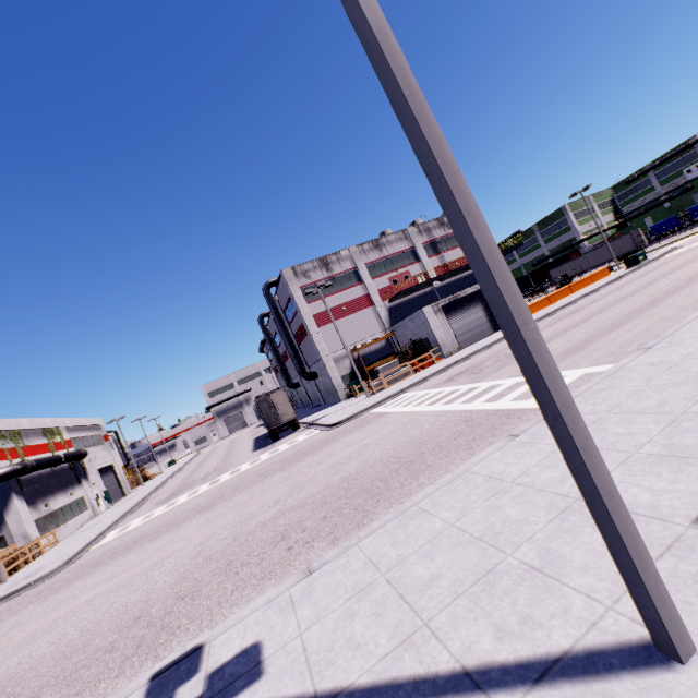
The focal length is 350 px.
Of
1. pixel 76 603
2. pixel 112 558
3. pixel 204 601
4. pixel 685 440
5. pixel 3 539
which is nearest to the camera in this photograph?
pixel 685 440

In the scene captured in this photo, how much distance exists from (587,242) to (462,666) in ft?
298

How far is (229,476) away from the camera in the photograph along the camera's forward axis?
22781 mm

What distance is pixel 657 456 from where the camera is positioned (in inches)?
190

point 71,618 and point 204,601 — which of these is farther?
point 71,618

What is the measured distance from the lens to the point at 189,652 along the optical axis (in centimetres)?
526

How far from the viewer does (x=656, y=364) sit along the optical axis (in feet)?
26.2

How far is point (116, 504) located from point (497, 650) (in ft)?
152

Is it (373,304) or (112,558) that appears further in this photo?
(373,304)

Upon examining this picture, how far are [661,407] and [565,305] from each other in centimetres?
2738

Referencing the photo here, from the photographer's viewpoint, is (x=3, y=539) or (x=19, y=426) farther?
(x=19, y=426)

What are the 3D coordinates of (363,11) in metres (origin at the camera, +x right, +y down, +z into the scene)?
(0.11, -2.63, 2.72)

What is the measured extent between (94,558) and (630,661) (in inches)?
840

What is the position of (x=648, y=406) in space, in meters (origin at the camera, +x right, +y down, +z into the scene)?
(5.40, 1.03, 6.29)

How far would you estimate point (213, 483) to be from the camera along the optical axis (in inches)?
896

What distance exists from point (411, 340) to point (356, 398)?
27.1 ft

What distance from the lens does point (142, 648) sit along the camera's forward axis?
21.7 ft

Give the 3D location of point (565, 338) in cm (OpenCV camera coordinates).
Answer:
(1051, -50, 1694)

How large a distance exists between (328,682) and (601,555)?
3160mm

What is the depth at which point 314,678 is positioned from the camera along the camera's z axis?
12.4ft

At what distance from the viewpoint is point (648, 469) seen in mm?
4645

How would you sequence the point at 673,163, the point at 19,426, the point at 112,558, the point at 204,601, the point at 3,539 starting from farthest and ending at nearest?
the point at 673,163 → the point at 19,426 → the point at 3,539 → the point at 112,558 → the point at 204,601

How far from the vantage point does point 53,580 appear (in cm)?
1593
